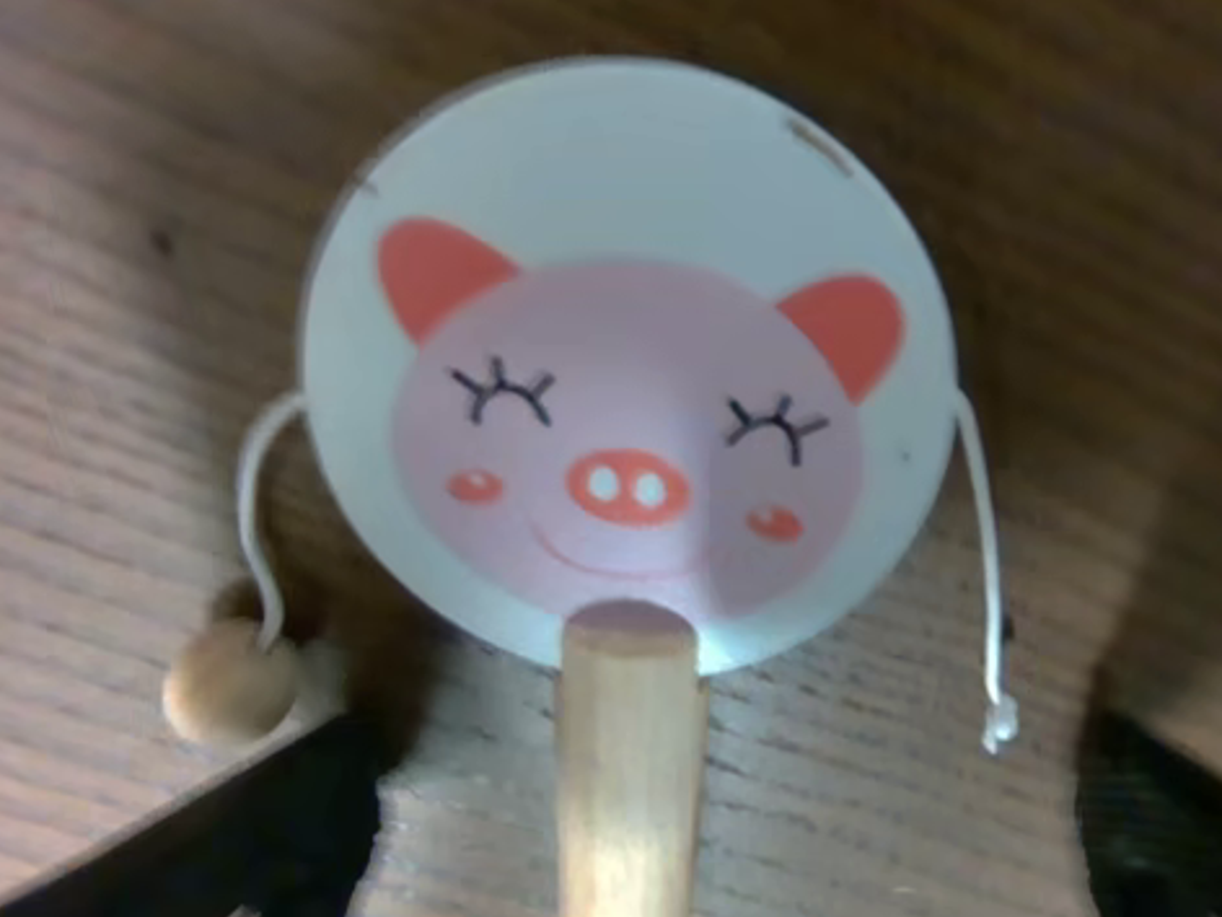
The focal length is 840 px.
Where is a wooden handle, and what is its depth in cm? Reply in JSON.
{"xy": [633, 690], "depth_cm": 7.3}
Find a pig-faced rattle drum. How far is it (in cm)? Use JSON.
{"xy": [633, 402], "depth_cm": 6.3}
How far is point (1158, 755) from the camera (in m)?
0.080
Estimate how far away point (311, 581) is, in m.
0.084
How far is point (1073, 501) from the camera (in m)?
0.080
